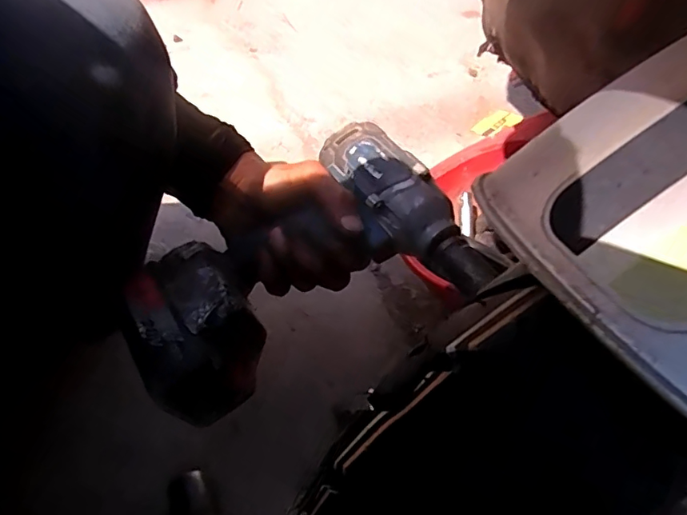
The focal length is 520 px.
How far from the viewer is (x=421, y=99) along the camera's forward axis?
975 millimetres

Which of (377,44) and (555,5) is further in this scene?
(377,44)

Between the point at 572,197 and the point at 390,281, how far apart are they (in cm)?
54.5

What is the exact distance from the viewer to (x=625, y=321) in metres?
0.097

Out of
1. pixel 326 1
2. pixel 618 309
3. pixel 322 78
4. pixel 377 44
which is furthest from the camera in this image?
pixel 326 1

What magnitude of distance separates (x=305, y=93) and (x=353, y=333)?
22.66 inches

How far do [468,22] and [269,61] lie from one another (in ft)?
1.477

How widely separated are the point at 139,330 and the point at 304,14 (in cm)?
108.5

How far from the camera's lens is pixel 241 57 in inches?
43.27

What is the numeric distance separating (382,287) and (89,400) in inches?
13.81

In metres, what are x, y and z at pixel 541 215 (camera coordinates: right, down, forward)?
(0.042, -0.009, 0.115)

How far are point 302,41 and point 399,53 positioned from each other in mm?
211

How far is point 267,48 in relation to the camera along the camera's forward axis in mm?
1126

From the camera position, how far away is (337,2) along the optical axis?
127.7 centimetres

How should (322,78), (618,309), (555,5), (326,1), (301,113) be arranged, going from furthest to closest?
(326,1)
(322,78)
(301,113)
(555,5)
(618,309)

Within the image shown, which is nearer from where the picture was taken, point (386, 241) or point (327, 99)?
point (386, 241)

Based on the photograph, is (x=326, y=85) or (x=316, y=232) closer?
(x=316, y=232)

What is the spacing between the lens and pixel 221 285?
13.94 inches

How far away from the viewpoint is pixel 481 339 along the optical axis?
0.470ft

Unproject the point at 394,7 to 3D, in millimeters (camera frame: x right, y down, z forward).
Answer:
(122, -602, 1274)

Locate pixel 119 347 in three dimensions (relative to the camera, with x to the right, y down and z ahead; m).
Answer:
(-0.231, 0.093, 0.528)

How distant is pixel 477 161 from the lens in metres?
0.627

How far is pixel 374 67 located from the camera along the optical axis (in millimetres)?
1071
